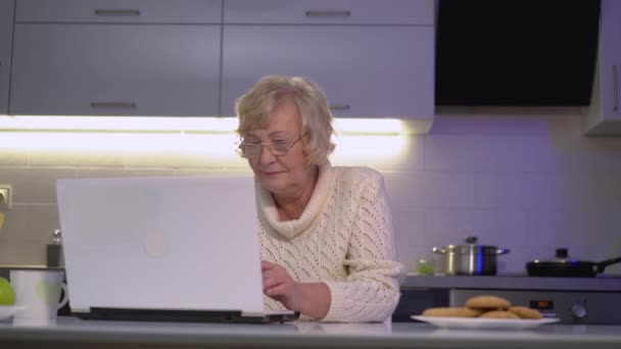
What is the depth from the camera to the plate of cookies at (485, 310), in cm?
139.6
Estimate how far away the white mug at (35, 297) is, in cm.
158.9
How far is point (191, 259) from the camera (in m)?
1.37
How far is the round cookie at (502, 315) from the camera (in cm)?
137.6
